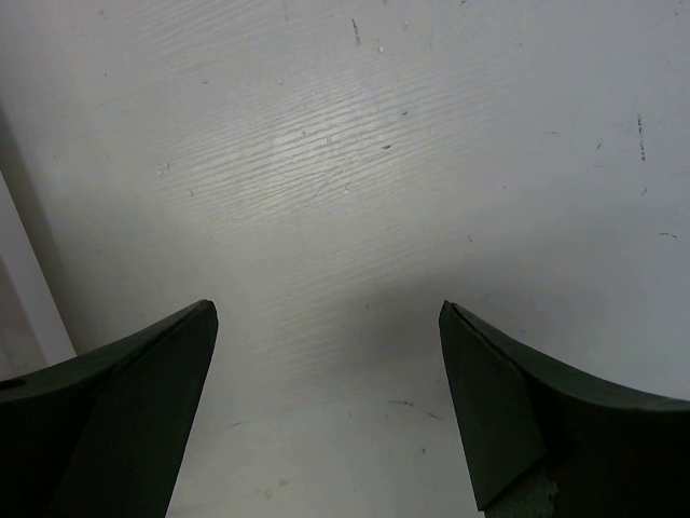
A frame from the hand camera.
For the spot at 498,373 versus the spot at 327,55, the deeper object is the spot at 327,55.
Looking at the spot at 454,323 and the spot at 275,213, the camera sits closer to the spot at 454,323.
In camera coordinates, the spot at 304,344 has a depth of 27.5 cm.
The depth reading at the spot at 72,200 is 28.0 cm.
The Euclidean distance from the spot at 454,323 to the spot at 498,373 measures 3.9 cm.
